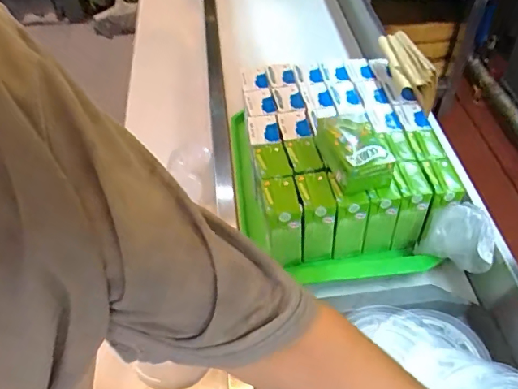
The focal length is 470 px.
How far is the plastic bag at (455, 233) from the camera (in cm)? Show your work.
Edge pixels: (423, 235), (493, 262)
Actual size ≈ 9.6 cm
Size in the image = √((493 − 423)² + (262 − 235)²) = 75 px
Depth = focal length × actual size / size in the image = 470 × 9.6 / 75 = 60.2 cm
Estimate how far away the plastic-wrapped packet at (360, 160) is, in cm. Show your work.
Edge pixels: (320, 155), (392, 155)
Actual size ≈ 9.2 cm
Size in the image = 392 − 320 = 72 px
Depth = focal length × actual size / size in the image = 470 × 9.2 / 72 = 60.1 cm
